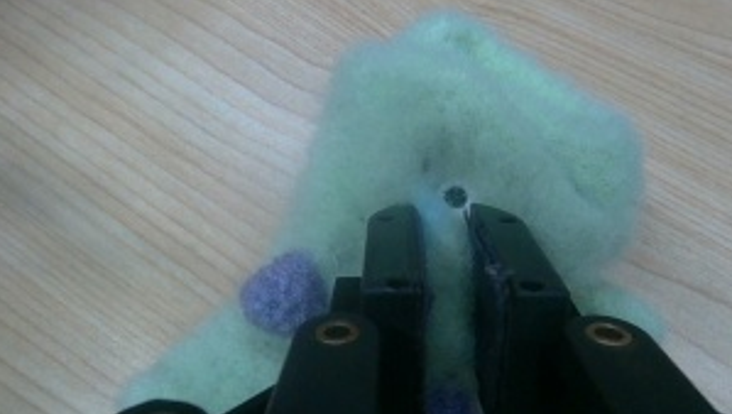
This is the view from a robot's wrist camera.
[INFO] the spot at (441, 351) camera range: 8cm.
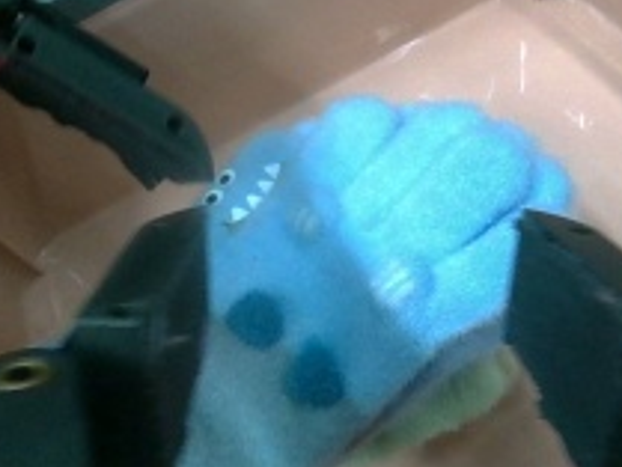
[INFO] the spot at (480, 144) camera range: 15cm.
